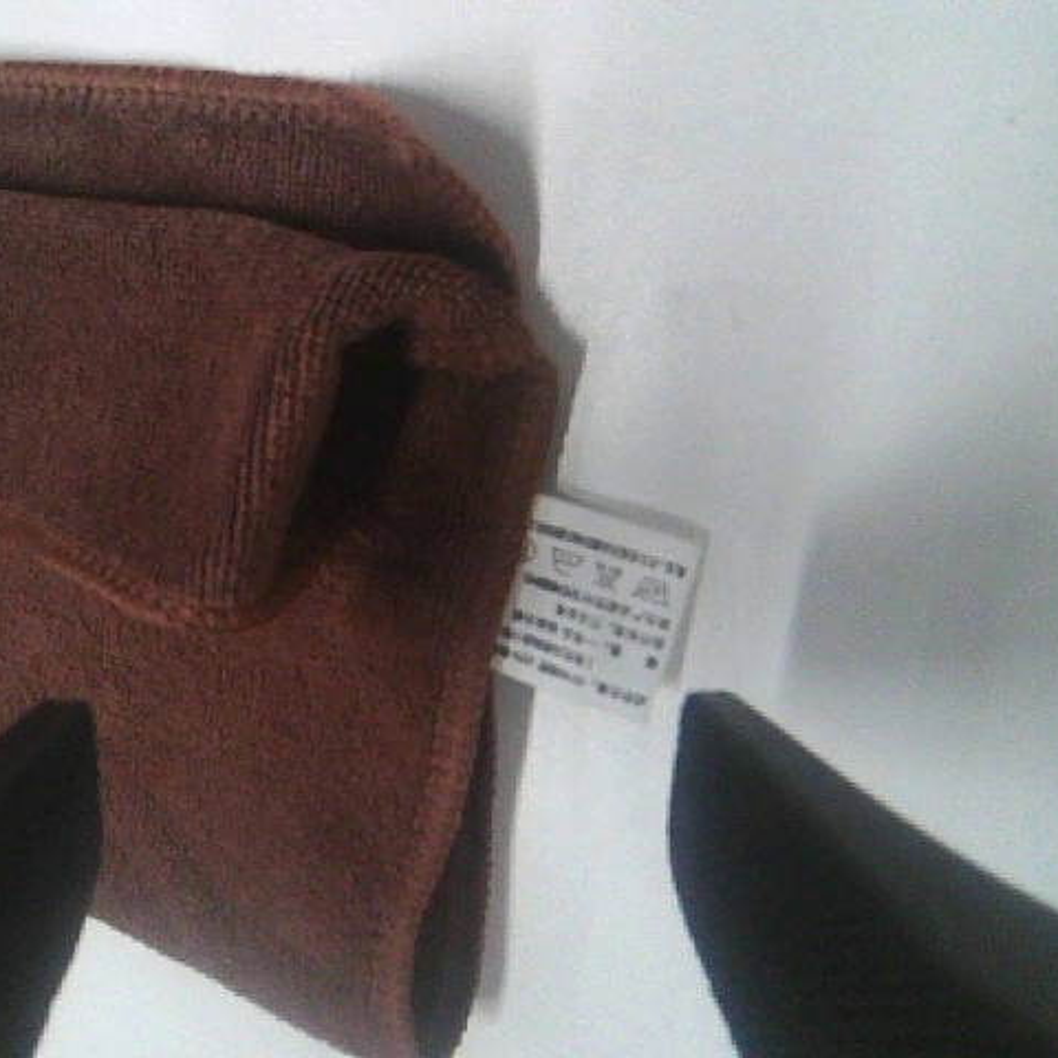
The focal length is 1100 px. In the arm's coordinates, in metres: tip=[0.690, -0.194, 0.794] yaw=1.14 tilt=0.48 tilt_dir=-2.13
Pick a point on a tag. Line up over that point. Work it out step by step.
Tag: at (602, 594)
Going straight down, the gripper lands at: (479, 666)
Offset right in the image ≈ 0.013 m
Offset up in the image ≈ 0.008 m
Image right, in the arm's axes = (cos(yaw), sin(yaw)) = (cos(1.14), sin(1.14)) = (0.418, 0.909)
Image up, in the arm's axes = (-sin(yaw), cos(yaw)) = (-0.909, 0.418)
Move = offset right × image right + offset up × image up = 0.013 × (0.418, 0.909) + 0.008 × (-0.909, 0.418) = (-0.002, 0.015) m
New position = tip + move = (0.690, -0.194) + (-0.002, 0.015) = (0.688, -0.179) m
Distance to move = √((-0.002)² + 0.015²) = 0.015 m
Lined up before the move (within 0.02 m)? 0.015 < 0.02, so yes
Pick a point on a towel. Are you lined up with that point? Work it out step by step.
Towel: at (170, 318)
Going straight down, the gripper lands at: (479, 666)
Offset right in the image ≈ -0.046 m
Offset up in the image ≈ 0.043 m
Image right, in the arm's axes = (cos(yaw), sin(yaw)) = (cos(1.14), sin(1.14)) = (0.418, 0.909)
Image up, in the arm's axes = (-sin(yaw), cos(yaw)) = (-0.909, 0.418)
Move = offset right × image right + offset up × image up = -0.046 × (0.418, 0.909) + 0.043 × (-0.909, 0.418) = (-0.058, -0.024) m
New position = tip + move = (0.690, -0.194) + (-0.058, -0.024) = (0.632, -0.218) m
Distance to move = √((-0.058)² + (-0.024)²) = 0.063 m
Lined up (within 0.02 m)? 0.063 ≥ 0.02, so no
